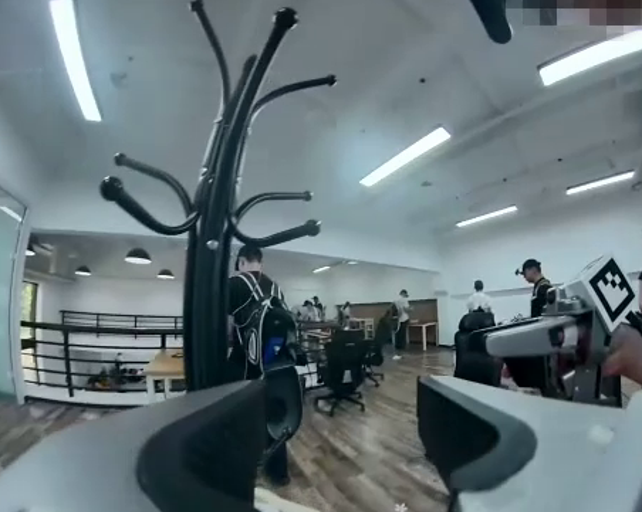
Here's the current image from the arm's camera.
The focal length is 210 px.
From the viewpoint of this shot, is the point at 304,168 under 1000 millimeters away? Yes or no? No
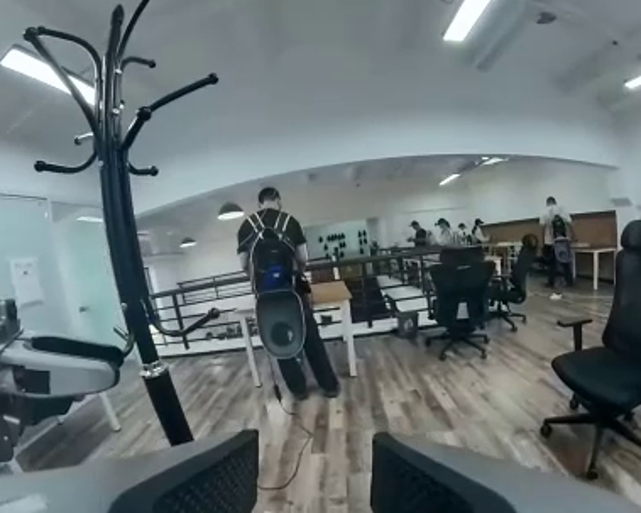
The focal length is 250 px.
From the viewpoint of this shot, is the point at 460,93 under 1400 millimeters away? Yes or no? No
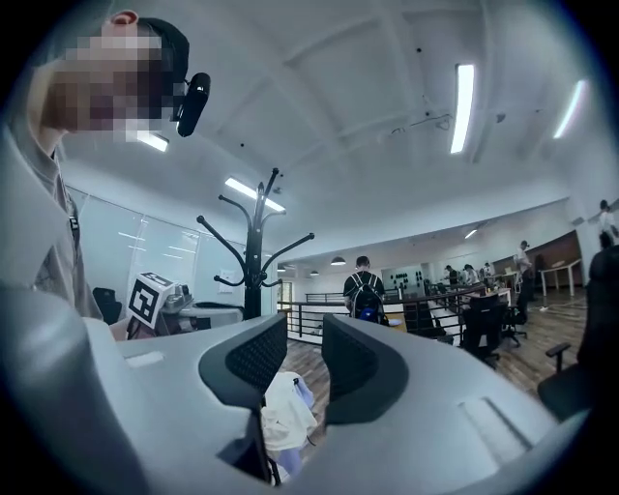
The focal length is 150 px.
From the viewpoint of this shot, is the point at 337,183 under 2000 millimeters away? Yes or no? No
